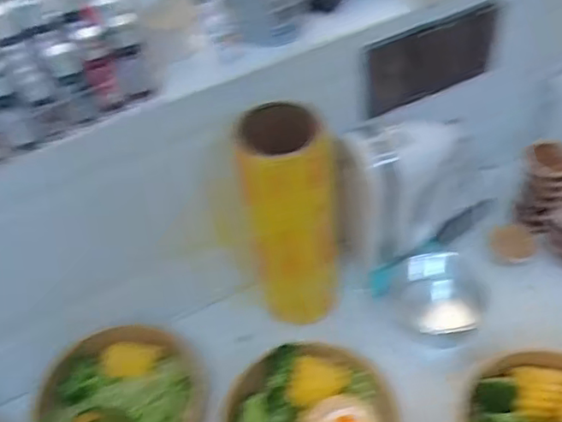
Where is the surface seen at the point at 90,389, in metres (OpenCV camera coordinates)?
(-0.202, 0.189, 0.632)

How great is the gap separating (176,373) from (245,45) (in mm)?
344

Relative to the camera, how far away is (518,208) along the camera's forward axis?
73.2 centimetres

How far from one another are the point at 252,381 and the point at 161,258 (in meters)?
0.203

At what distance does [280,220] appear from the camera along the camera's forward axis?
24.70 inches

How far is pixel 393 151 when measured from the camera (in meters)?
0.609

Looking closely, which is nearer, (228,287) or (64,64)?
(64,64)

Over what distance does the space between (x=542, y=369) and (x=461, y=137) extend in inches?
10.46

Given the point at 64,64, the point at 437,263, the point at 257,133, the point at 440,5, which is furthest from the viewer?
the point at 437,263

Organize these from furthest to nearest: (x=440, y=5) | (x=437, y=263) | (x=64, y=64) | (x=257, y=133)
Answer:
(x=437, y=263) > (x=440, y=5) > (x=257, y=133) > (x=64, y=64)

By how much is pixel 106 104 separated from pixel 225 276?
0.260m

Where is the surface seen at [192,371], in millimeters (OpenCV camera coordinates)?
(-94, 170, 633)

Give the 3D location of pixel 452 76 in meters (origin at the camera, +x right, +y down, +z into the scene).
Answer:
(0.196, -0.154, 0.669)

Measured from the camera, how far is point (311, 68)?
61.9cm

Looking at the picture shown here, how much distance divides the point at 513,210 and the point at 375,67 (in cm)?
27.9

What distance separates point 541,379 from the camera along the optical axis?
0.570 meters

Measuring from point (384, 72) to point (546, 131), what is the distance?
28.4cm

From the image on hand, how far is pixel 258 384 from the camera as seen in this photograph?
2.004 ft

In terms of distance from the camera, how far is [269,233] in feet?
2.113

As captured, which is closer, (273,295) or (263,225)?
(263,225)

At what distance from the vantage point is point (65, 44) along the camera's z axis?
483 millimetres

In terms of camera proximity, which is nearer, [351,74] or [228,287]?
[351,74]

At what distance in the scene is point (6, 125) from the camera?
492 mm
